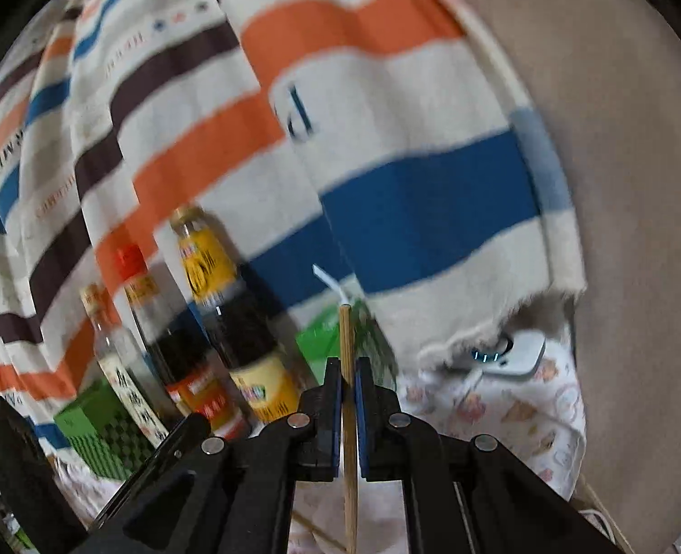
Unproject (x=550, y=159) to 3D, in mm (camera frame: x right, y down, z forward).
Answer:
(123, -72, 120)

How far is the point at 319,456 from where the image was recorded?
0.063 metres

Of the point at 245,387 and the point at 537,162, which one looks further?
the point at 245,387

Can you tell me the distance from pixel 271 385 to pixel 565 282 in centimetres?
24.0

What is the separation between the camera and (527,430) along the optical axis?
0.649 ft

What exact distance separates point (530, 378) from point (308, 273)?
0.223m

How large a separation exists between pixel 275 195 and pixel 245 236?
4.6 cm

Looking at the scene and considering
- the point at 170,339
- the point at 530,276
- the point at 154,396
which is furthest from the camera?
the point at 154,396

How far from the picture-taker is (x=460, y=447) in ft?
0.199

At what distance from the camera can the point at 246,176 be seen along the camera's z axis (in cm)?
23.1

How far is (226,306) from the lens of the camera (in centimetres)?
21.4

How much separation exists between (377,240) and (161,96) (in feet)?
0.867

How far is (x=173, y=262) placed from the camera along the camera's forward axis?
239 millimetres

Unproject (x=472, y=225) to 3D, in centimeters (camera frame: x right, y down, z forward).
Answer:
(7.9, -3.2, 15.2)

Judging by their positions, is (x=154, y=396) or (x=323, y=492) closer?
(x=323, y=492)

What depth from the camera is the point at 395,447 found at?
0.066 meters

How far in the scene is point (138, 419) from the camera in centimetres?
25.9

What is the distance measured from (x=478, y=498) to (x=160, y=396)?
1.224 ft

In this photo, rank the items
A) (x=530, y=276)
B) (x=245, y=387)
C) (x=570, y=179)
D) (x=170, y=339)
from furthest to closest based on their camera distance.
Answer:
(x=170, y=339) > (x=245, y=387) > (x=530, y=276) > (x=570, y=179)

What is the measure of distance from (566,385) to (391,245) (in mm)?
206

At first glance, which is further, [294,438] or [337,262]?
[337,262]

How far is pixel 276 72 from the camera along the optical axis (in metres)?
0.132

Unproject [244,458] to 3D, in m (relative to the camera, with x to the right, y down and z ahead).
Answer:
(-0.027, 0.049, 0.061)
